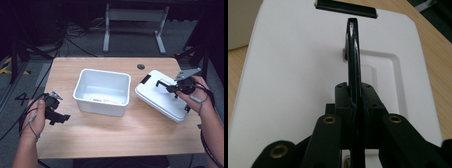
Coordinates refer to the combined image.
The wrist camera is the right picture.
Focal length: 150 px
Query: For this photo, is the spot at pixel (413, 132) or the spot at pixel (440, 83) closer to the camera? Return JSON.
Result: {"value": "spot at pixel (413, 132)"}
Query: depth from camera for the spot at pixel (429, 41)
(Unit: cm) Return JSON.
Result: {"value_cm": 35.3}
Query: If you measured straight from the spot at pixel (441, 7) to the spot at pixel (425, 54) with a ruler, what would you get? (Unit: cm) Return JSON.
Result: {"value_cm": 161.9}
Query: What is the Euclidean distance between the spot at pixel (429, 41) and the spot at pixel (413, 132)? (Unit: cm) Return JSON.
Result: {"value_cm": 36.2}
